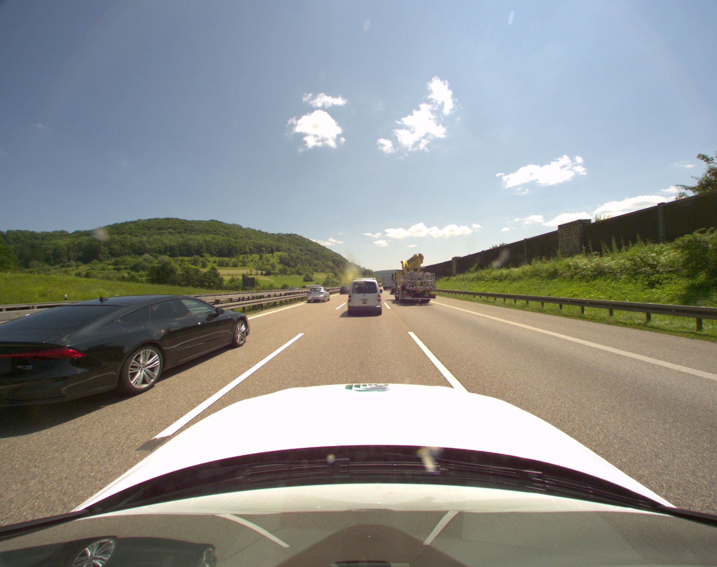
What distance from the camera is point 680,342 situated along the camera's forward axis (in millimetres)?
6349

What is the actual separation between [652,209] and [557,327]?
1353 centimetres

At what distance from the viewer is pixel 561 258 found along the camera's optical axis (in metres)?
20.6

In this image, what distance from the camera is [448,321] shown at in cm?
1043

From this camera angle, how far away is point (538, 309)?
1363cm

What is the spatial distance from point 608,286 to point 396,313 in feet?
36.9

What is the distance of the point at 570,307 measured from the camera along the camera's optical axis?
481 inches

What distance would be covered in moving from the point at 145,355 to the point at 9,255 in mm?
82506

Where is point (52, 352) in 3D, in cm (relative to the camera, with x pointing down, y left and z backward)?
(76, 339, -293)

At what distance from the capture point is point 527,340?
693cm

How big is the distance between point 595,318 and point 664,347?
4.83 m

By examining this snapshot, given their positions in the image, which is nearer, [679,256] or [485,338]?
[485,338]

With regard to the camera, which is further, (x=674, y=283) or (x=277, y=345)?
(x=674, y=283)

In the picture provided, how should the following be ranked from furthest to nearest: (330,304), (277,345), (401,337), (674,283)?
(330,304)
(674,283)
(401,337)
(277,345)

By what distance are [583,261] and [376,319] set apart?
14432mm

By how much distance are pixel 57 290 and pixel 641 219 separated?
4813cm

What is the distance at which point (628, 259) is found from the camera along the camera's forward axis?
1448 centimetres

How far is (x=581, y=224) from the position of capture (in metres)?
20.2

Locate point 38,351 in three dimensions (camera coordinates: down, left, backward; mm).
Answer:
(724, 3445, -2847)

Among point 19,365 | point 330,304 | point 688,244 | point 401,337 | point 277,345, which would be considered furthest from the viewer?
point 330,304

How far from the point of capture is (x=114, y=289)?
32.0 metres

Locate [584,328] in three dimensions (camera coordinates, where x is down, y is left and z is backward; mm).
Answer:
(1444, -7000, -8493)
